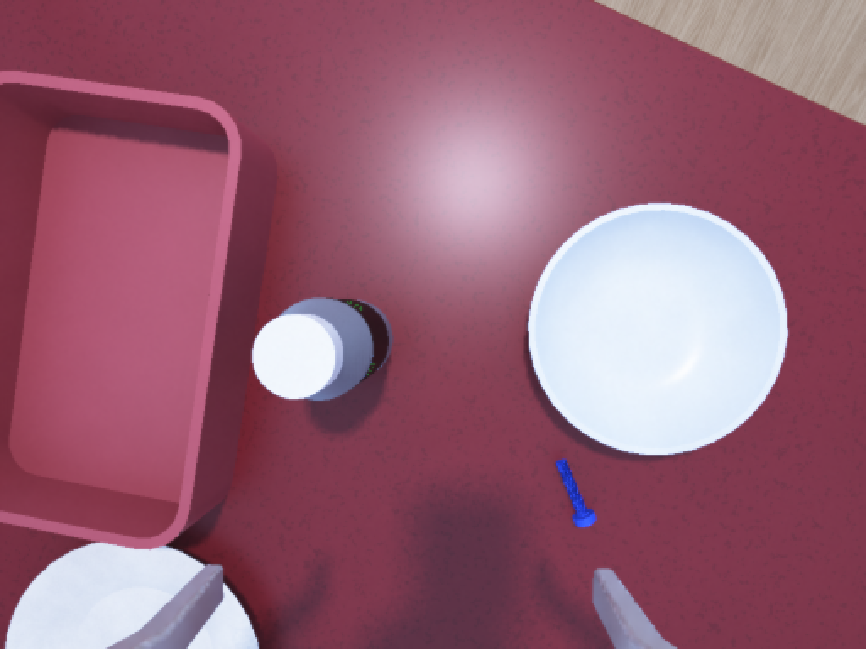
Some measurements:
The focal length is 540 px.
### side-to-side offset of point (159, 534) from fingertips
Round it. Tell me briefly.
With respect to the gripper tips, the lateral displacement of point (159, 534) is 5 inches left.

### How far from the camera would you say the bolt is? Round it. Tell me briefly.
The bolt sits 11 inches from the camera.

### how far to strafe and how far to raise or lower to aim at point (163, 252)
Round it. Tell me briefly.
Getting the TCP in line with point (163, 252) takes 6 inches left and 4 inches up.

